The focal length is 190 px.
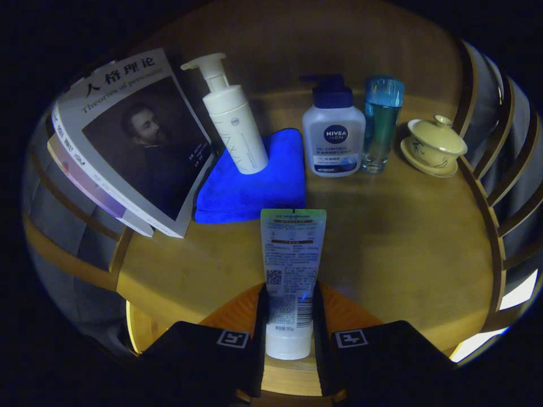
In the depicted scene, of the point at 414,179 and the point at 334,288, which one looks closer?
the point at 334,288

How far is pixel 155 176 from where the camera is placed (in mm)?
179

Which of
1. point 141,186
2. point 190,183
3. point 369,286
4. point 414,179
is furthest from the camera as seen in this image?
point 190,183

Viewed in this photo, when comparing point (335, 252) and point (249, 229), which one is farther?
point (249, 229)

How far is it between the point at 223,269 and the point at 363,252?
0.149m

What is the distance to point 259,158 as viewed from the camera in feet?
0.745

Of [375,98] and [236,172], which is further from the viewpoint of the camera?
[236,172]

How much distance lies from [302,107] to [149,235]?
0.314 m

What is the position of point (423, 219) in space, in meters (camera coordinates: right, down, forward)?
(0.168, 0.019, 0.155)

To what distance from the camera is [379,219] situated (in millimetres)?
173

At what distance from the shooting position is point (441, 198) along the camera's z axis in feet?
0.523

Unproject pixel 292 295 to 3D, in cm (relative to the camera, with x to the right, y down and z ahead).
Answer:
(1.3, 7.3, 11.2)

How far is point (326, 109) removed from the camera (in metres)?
0.139

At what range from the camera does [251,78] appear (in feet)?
0.656

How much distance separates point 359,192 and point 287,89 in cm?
18.7

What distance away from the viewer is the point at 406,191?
0.181 meters

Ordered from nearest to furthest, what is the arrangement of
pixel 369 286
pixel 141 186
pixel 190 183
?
1. pixel 369 286
2. pixel 141 186
3. pixel 190 183

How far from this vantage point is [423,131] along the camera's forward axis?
14.8 cm

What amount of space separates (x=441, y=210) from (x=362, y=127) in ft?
0.489

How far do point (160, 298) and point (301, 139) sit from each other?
33.0 cm

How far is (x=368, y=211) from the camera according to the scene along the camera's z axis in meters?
0.182

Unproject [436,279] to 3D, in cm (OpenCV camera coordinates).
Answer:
(16.2, 8.7, 11.3)
